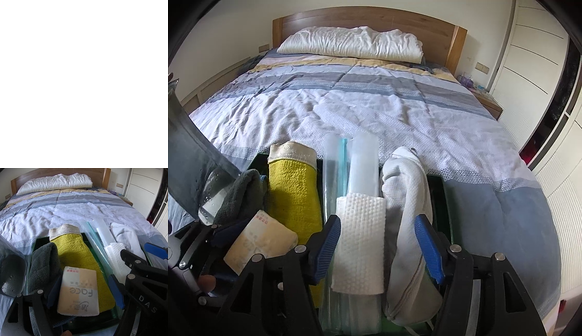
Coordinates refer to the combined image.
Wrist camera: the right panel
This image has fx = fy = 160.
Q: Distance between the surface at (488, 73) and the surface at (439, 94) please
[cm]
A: 131.6
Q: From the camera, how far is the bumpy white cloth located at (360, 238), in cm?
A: 14.2
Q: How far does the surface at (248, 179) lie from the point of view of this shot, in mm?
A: 135
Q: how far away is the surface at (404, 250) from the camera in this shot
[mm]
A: 132
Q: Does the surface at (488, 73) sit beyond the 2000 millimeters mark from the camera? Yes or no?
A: No
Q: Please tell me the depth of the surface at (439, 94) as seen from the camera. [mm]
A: 542
